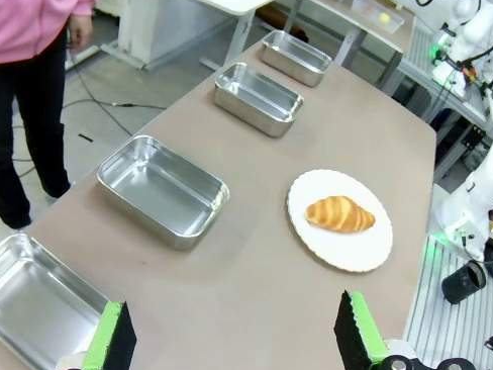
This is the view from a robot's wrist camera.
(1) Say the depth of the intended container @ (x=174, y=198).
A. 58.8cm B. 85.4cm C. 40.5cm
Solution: A
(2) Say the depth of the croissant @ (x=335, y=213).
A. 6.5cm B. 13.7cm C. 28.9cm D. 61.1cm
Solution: D
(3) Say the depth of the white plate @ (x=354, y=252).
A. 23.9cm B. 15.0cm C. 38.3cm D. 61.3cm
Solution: D
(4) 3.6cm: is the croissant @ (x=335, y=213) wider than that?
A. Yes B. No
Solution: A
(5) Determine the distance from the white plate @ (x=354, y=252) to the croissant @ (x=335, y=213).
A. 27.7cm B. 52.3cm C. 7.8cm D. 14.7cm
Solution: C
